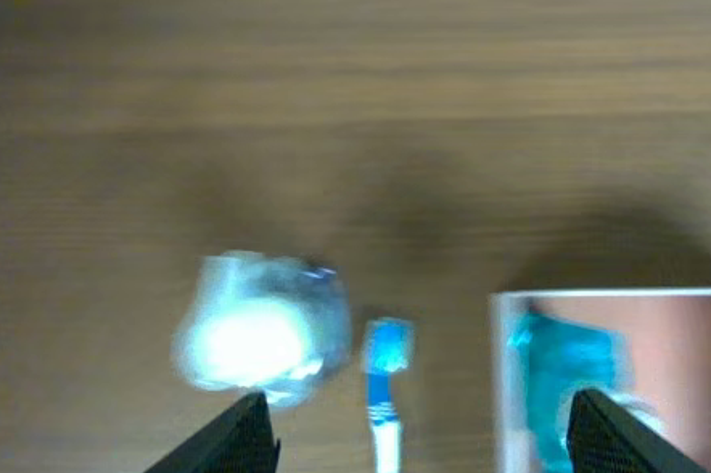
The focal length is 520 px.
From the tips of the fingers, how far forward along the approach axis is the bottle at x=250, y=330, in cm? 12.7
How far must the jaws travel forward to reach the level of the blue toothbrush at x=386, y=412, in cm? 20.6
Does the end effector need a leftward or rightward shift to align with the bottle at x=250, y=330? left
Which direction and how far sideways to align the fingertips with the blue toothbrush at x=386, y=412, in cm? Positive means right. -2.9
